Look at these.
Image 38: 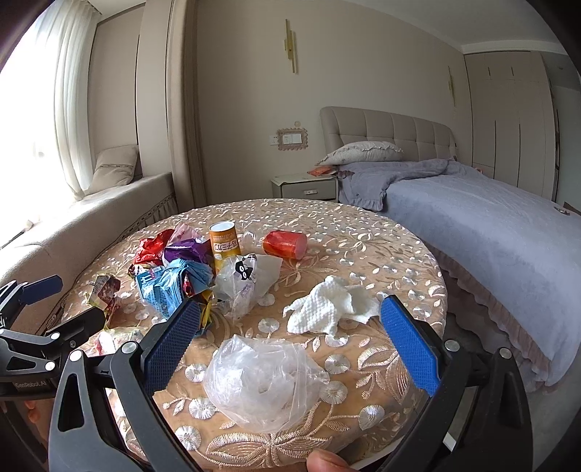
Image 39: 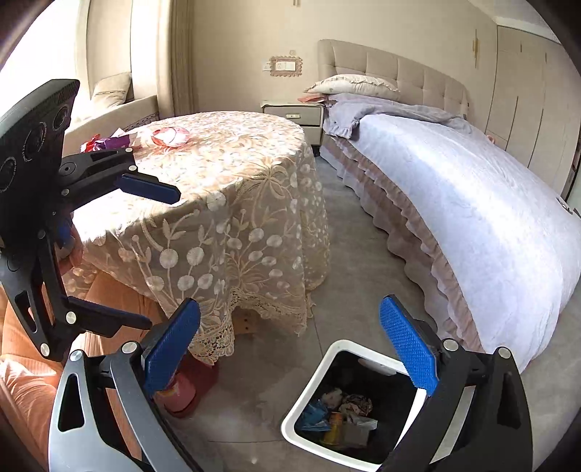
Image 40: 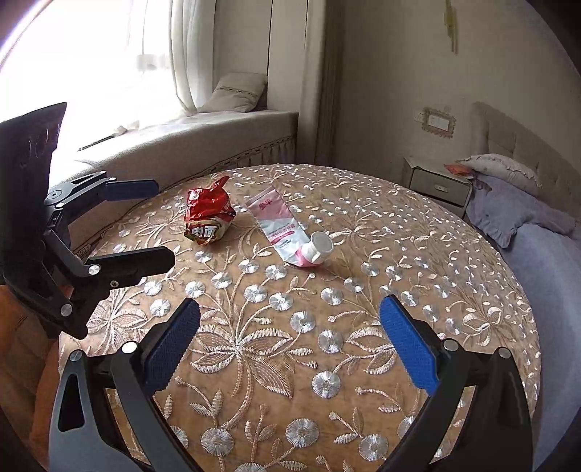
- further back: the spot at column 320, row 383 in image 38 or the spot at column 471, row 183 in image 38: The spot at column 471, row 183 in image 38.
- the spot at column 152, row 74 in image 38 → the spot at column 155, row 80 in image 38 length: 62 mm.
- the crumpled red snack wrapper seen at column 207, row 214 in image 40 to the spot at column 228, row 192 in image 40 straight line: 157 mm.
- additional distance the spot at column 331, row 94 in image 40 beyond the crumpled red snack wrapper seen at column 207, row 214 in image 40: 857 mm.
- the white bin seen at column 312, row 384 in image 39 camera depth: 299 mm.
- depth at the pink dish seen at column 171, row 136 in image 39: 362 mm.
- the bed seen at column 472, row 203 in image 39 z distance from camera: 452 mm.
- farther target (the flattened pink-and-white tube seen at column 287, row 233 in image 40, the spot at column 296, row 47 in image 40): The spot at column 296, row 47 in image 40.
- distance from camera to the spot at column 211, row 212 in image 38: 677 mm.
